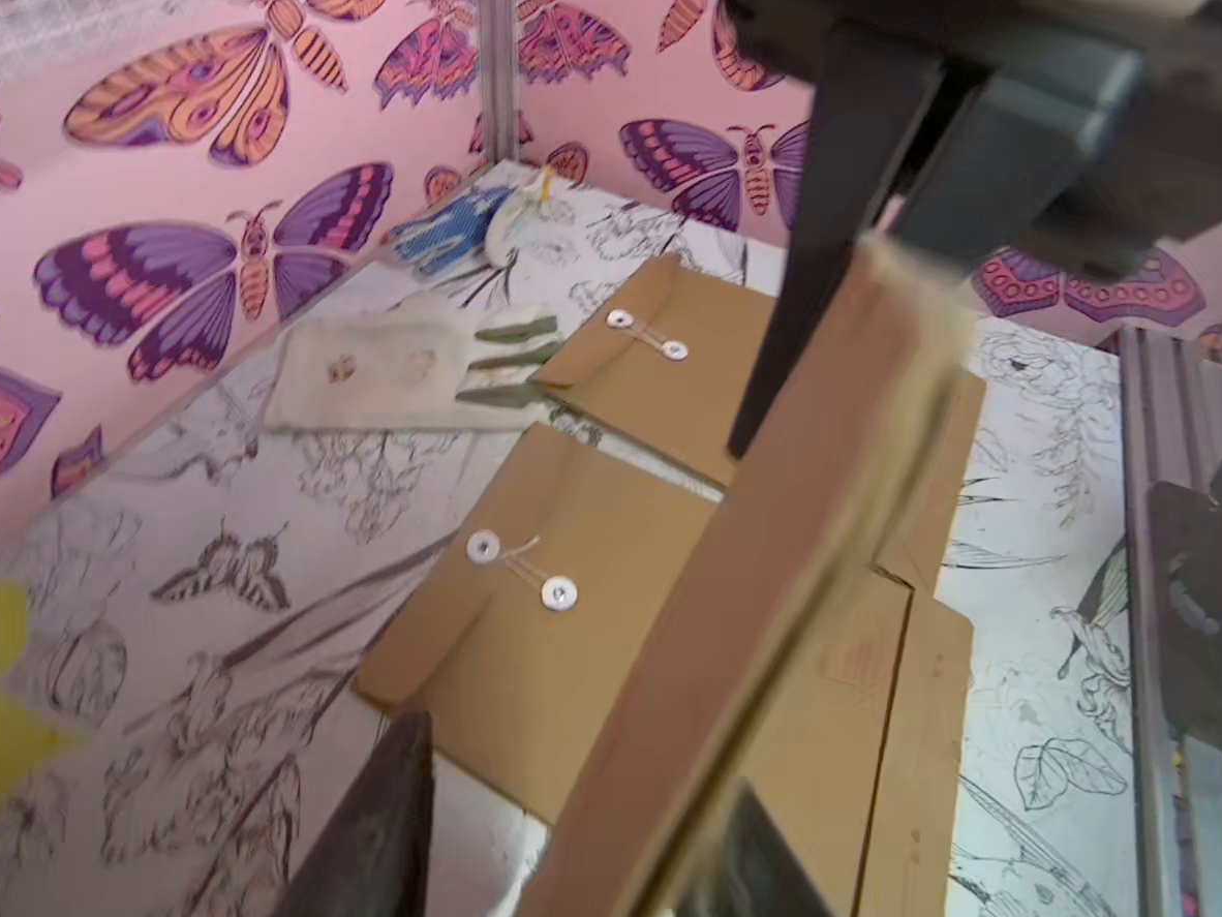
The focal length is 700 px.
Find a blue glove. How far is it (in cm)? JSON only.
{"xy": [455, 240], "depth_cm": 77.5}
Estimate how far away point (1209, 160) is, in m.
0.128
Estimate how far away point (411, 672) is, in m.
0.439
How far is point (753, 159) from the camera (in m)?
0.809
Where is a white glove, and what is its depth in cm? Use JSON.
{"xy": [390, 364], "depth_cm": 63.5}
